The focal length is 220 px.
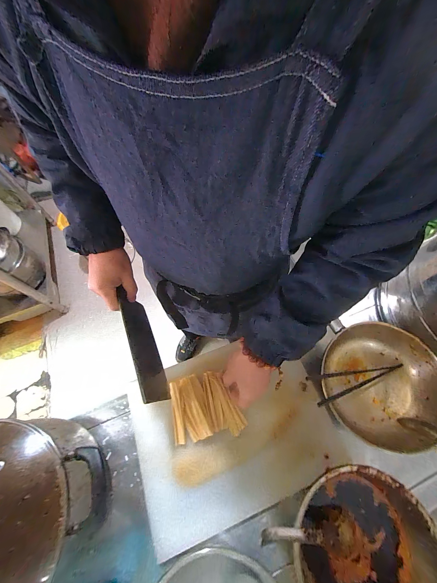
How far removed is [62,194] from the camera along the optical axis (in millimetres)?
362

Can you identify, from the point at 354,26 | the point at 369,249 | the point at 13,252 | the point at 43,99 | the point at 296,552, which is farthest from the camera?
the point at 13,252

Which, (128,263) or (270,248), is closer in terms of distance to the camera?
(270,248)

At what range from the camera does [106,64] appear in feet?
0.488

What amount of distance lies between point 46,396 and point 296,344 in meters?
1.555

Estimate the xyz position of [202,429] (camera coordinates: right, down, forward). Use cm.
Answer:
(-3.1, 26.4, 41.7)

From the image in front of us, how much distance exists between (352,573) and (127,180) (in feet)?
2.081

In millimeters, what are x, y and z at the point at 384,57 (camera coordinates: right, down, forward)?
(92, -129, 120)

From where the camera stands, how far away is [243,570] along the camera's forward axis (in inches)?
13.09

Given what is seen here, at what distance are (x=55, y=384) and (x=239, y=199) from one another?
1613 millimetres

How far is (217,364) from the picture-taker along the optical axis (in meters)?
0.479

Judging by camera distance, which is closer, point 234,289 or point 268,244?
point 268,244

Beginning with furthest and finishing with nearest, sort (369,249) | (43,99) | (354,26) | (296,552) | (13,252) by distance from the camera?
(13,252) → (296,552) → (369,249) → (43,99) → (354,26)

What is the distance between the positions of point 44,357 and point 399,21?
71.68 inches

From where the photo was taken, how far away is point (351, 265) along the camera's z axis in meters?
0.290

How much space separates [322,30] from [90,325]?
1700mm

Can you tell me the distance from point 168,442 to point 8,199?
2.153 m

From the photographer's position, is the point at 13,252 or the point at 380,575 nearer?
the point at 380,575

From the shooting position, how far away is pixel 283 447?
0.421 metres

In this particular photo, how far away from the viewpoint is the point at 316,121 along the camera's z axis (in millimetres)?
149

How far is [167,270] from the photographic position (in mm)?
378

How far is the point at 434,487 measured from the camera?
16.24 inches

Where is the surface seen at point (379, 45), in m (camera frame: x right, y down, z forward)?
(0.087, -0.132, 0.117)
